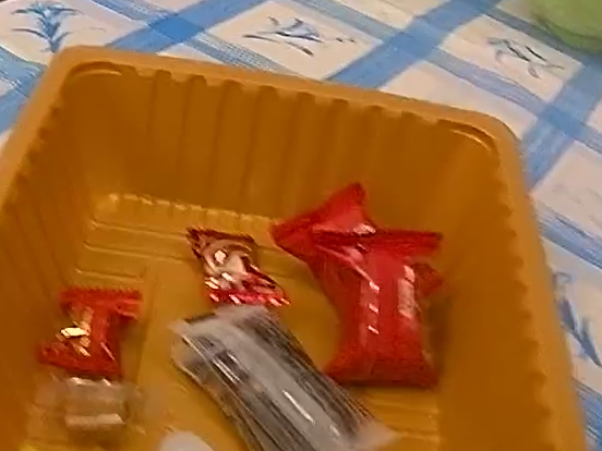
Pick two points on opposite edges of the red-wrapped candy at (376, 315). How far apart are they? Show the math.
True size ≈ 6.1 cm
Edges: (376, 231), (376, 384)
Size in pixels = 384 - 231 = 153 px
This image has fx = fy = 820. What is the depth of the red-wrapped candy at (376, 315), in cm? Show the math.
Depth = focal length * true size / size in pixels = 820 * 6.1 / 153 = 32.7 cm
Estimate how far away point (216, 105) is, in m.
0.355
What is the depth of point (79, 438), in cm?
28.6
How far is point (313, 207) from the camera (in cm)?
38.1
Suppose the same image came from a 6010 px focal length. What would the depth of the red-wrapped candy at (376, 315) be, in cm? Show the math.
Depth = focal length * true size / size in pixels = 6010 * 6.1 / 153 = 239.6 cm
